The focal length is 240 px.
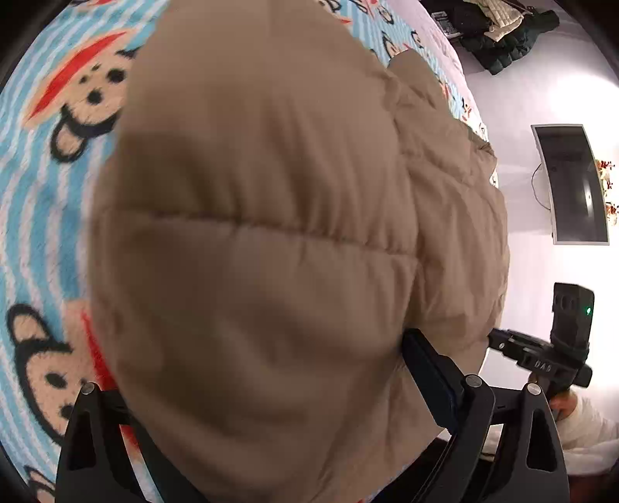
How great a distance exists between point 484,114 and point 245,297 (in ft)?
6.168

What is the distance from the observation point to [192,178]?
0.232 feet

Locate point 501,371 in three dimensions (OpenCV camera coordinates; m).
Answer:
(1.184, 0.665, 1.021)

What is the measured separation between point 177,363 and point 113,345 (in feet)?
0.092

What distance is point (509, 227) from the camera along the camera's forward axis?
1065 millimetres

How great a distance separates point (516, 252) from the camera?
3.381 feet

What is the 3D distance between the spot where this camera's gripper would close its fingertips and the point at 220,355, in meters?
0.065

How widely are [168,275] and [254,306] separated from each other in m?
0.032

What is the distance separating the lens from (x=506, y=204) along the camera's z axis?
3.493 ft

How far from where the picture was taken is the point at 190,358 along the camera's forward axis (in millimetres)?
71

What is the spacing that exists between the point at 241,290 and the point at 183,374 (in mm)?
38

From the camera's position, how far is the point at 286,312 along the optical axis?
0.086m

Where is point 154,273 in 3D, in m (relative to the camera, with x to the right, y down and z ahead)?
(-0.053, 0.003, 0.068)

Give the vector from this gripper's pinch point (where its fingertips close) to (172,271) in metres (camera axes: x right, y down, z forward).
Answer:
(-0.046, -0.032, -0.061)

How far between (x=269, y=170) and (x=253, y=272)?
0.038 m

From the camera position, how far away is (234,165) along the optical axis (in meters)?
0.077

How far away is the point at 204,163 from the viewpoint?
71 mm

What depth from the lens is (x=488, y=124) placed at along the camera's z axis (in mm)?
1067

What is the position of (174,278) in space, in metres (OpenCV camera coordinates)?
(-0.045, 0.005, 0.070)
